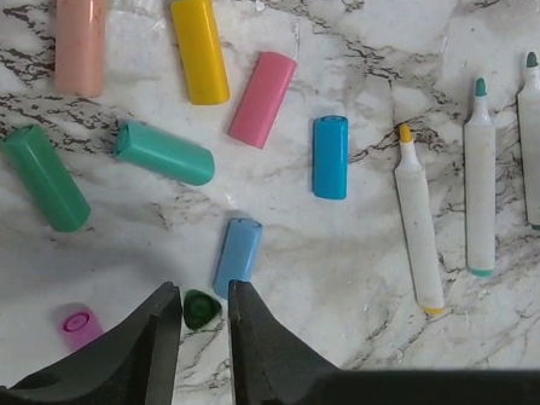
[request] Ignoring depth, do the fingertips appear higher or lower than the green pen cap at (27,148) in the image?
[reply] Lower.
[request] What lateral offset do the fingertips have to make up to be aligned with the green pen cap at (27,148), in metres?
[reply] Left 0.046 m.
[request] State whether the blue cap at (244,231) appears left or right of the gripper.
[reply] Right.
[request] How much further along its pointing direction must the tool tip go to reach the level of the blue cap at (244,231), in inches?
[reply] 1.2 in.
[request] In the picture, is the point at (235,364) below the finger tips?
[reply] Yes.
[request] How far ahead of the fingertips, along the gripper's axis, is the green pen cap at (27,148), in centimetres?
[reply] 1.7 cm.
